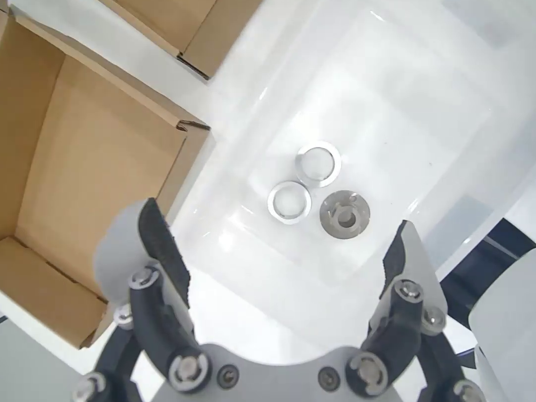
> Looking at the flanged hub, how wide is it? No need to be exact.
55 mm
